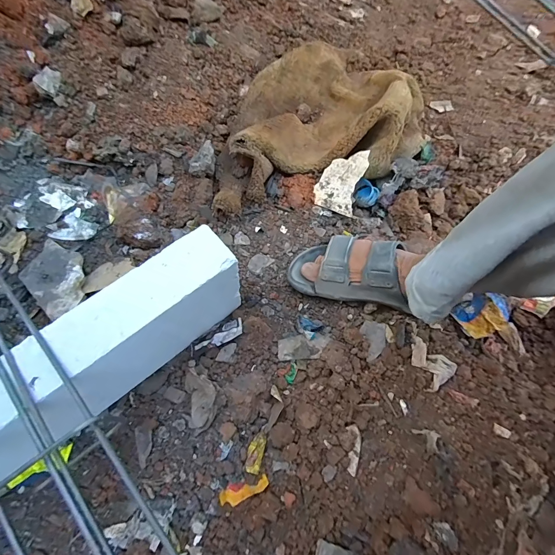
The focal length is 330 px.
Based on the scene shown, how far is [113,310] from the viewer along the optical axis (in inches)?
16.23

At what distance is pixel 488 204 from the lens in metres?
0.35

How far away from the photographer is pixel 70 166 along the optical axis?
775mm

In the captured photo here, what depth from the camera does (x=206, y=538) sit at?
484 mm

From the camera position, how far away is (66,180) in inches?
30.22

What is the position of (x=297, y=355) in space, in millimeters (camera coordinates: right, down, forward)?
(35, 136, 576)

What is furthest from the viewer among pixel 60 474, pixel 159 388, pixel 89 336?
pixel 159 388

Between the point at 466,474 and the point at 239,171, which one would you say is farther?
the point at 239,171

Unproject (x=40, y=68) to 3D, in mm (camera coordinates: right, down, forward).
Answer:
(-587, -517, 815)

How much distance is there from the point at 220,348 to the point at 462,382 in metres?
0.41

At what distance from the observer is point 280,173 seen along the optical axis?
29.24 inches

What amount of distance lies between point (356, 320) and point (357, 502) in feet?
0.93

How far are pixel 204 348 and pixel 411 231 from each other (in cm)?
47.6

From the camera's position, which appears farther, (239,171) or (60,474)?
(239,171)

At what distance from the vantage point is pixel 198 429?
509mm

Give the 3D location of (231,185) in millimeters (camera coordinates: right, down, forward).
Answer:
(-96, -193, 689)

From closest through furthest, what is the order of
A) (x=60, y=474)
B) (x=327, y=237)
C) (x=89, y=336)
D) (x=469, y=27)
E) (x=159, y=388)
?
(x=60, y=474)
(x=89, y=336)
(x=159, y=388)
(x=327, y=237)
(x=469, y=27)

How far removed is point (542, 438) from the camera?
0.53 meters

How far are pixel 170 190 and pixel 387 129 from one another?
49.4cm

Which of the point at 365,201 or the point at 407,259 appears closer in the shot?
the point at 407,259

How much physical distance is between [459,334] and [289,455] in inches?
14.62

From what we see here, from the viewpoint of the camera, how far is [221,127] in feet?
2.55

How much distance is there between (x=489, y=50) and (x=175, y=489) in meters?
1.33
